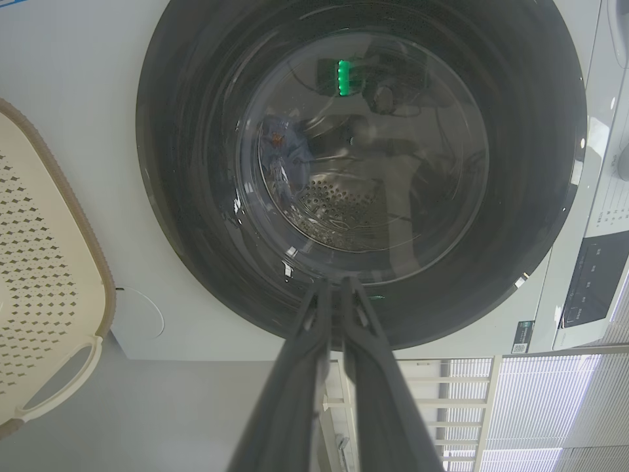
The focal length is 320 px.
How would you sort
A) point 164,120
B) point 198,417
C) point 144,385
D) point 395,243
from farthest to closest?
point 198,417
point 144,385
point 395,243
point 164,120

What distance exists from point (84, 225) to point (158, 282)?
0.430 ft

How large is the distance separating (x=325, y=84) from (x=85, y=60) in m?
0.261

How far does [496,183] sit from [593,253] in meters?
0.190

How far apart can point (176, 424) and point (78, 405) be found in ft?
0.921

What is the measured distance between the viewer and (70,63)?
1.216ft

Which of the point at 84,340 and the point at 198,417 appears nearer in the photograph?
the point at 84,340

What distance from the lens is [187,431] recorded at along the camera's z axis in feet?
2.510

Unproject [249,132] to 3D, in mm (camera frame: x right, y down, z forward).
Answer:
(-76, -123, 397)

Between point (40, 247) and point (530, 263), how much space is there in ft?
1.926

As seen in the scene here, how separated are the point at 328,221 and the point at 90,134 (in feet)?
1.002

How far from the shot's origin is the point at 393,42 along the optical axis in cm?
32.9

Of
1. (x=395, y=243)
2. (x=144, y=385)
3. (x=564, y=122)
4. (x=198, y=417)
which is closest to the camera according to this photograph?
(x=564, y=122)

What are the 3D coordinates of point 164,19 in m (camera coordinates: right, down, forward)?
(-0.138, -0.200, 0.310)

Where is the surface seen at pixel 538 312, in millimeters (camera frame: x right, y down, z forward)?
(321, 109, 420)

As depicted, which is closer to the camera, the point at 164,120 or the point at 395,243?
the point at 164,120

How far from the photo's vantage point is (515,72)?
28.5cm

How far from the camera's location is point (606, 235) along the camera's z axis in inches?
14.61

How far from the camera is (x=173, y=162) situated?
0.372m

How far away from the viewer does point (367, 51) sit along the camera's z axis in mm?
339

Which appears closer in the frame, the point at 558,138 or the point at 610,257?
the point at 558,138

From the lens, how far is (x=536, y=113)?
29.1 cm

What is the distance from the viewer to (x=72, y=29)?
354mm
